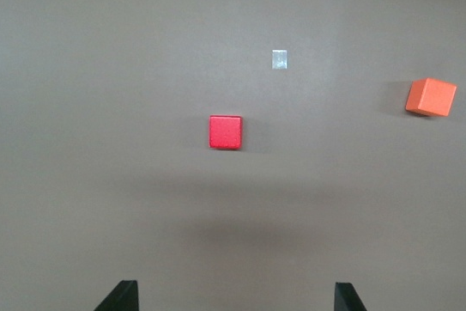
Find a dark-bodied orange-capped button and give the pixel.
I don't see a dark-bodied orange-capped button.
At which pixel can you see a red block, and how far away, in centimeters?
<226, 132>, 51 centimetres
